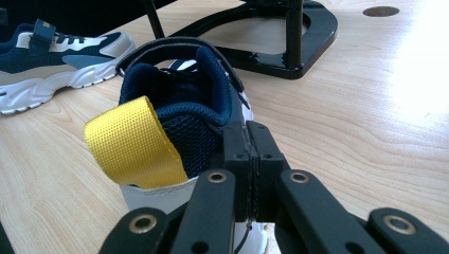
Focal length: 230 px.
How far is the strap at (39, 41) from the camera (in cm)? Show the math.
Real span ≈ 4.8 cm
Edge pixels: (35, 55), (47, 22)
Span in pixels = √((47 - 35)² + (55 - 22)²) = 35 px
Depth = focal length · real span / span in pixels = 230 · 4.8 / 35 = 31.5 cm
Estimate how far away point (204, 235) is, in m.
0.049
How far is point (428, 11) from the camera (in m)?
0.335
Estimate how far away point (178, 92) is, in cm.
14.7
